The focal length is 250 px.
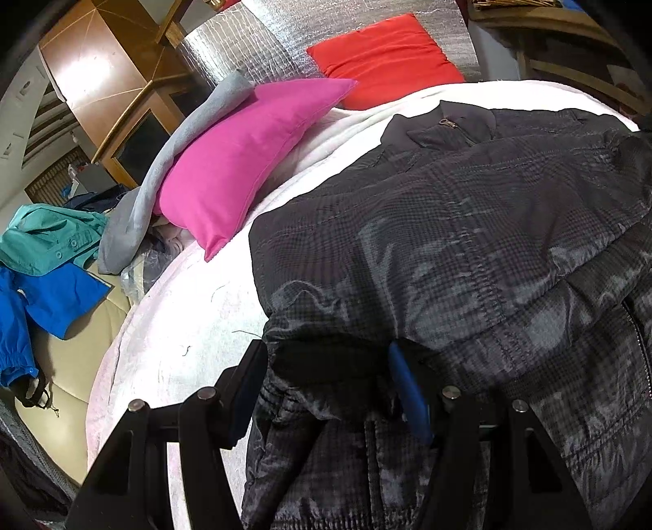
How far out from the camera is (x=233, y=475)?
125mm

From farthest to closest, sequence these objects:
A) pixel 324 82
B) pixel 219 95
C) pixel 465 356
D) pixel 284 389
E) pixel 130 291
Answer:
1. pixel 130 291
2. pixel 324 82
3. pixel 219 95
4. pixel 284 389
5. pixel 465 356

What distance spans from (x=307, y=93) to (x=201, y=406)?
43.9 cm

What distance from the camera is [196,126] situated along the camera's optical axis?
0.998 feet

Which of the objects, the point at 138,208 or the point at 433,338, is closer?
the point at 433,338

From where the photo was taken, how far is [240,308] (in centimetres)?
23.0

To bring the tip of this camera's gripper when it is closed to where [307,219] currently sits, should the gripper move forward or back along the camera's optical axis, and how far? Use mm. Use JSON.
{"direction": "forward", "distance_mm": 53}

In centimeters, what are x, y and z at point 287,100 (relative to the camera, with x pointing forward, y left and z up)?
(32.4, 6.2, 28.9)

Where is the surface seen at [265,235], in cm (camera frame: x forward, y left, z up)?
(19.5, 4.9, 3.6)

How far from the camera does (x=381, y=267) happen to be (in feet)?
0.400

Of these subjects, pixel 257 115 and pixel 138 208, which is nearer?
pixel 257 115

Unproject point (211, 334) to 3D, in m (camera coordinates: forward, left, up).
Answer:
(0.229, 0.115, -0.054)

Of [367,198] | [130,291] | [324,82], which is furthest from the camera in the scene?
[130,291]

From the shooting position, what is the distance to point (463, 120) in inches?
8.80

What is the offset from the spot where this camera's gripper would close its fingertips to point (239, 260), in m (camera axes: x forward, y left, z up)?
(0.158, 0.105, 0.059)

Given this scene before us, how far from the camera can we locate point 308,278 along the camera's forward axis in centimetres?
13.8

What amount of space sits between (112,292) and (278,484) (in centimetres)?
59.4

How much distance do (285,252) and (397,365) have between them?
10.5 centimetres

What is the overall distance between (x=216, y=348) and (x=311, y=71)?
0.903 metres

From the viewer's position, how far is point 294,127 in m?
0.335

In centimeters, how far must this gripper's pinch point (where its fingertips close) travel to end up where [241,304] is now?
13.3

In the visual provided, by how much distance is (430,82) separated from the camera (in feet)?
1.565

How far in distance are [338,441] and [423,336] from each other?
0.208 ft

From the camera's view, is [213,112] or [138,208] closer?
[213,112]

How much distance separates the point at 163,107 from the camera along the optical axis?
52.9cm

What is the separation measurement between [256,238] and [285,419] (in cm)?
14.3

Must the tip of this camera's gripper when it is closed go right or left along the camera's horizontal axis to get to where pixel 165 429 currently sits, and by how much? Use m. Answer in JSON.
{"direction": "left", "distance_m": 0.054}
